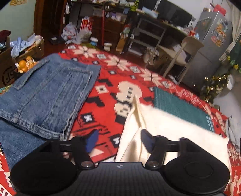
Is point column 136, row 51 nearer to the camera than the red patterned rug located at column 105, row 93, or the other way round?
red patterned rug located at column 105, row 93
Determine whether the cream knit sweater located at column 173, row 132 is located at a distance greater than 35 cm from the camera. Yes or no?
no
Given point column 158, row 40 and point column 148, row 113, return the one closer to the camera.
point column 148, row 113
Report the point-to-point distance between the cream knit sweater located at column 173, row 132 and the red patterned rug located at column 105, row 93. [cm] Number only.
18.5
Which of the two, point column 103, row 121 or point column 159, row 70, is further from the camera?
point column 159, row 70
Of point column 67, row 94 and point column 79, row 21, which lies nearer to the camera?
point column 67, row 94
